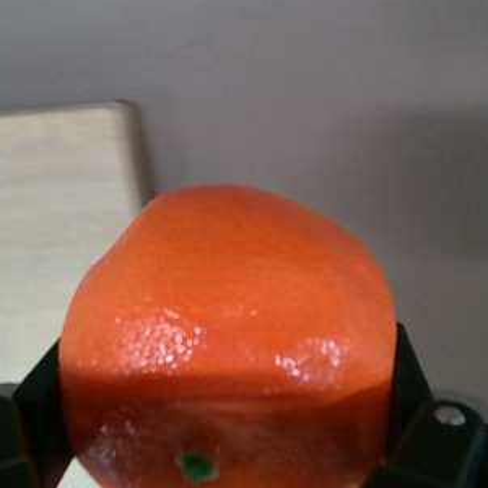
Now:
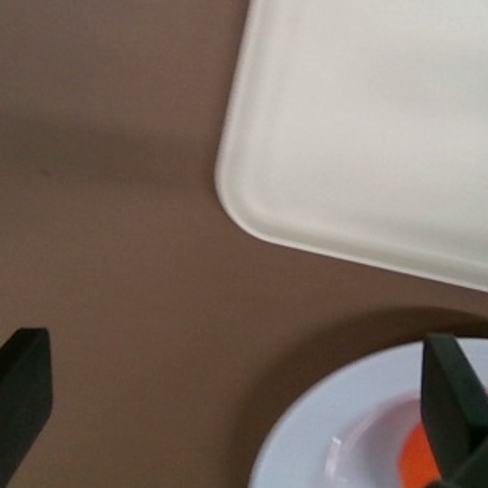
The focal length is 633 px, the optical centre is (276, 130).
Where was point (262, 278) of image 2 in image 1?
out of view
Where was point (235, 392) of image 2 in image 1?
out of view
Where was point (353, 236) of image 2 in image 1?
out of view
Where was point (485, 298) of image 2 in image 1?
out of view
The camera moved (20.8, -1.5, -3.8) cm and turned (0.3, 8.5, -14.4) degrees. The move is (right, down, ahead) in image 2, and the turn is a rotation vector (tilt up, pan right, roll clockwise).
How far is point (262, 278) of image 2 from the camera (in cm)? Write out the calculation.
In image 1: out of view, so can't triangulate
Depth: about 34.2 cm
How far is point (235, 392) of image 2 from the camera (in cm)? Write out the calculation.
In image 1: out of view, so can't triangulate
Depth: about 35.9 cm
